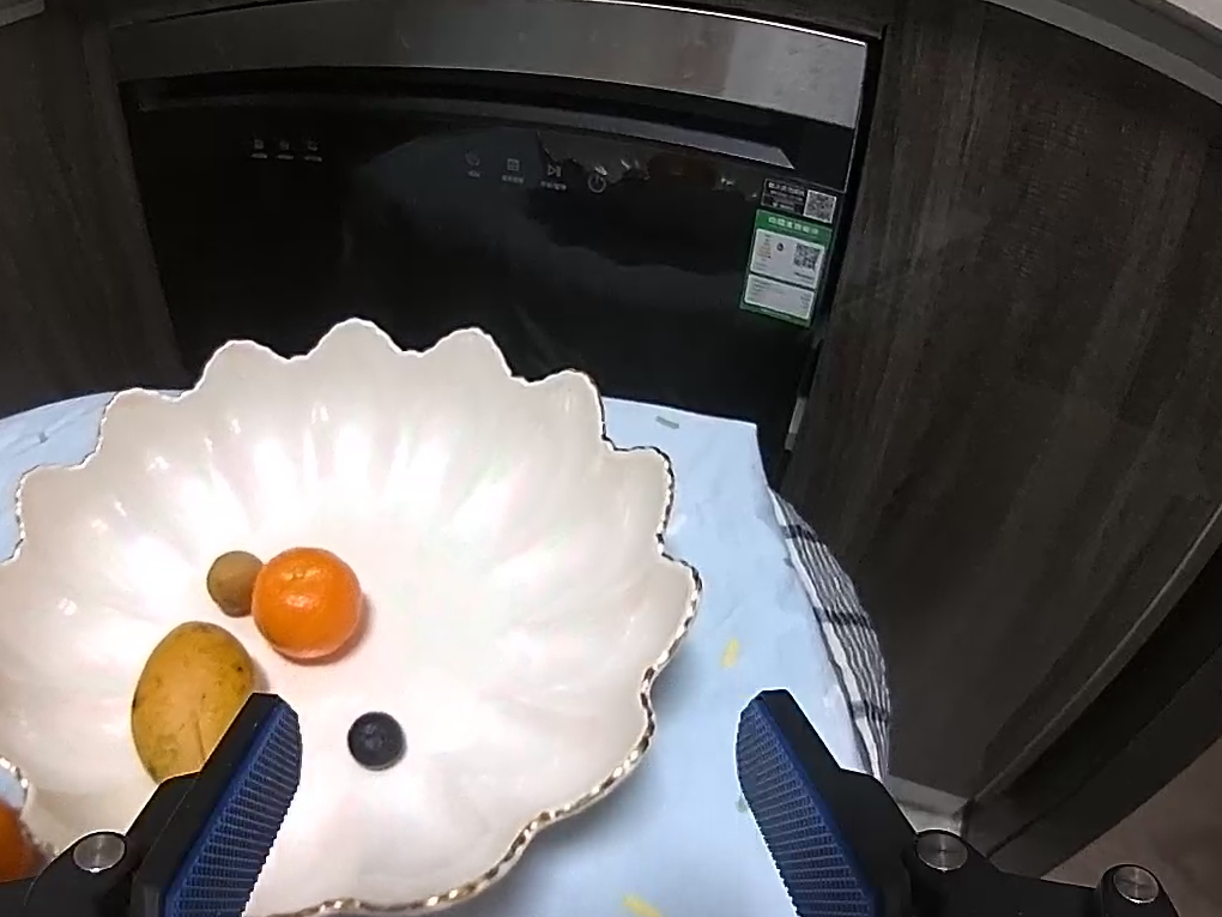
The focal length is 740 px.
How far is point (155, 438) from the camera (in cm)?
32.7
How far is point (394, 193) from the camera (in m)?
0.477
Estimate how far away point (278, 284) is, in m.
0.584
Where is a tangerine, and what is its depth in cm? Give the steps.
Location: (303, 590)
Edge pixels: (307, 547), (307, 659)
Apparent span = 659 - 547 = 112 px
Physical span ≈ 4.4 cm
Distance = focal length × physical span / apparent span = 740 × 4.4 / 112 = 29.1 cm
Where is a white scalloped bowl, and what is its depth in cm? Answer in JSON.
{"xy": [530, 601], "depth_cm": 30.9}
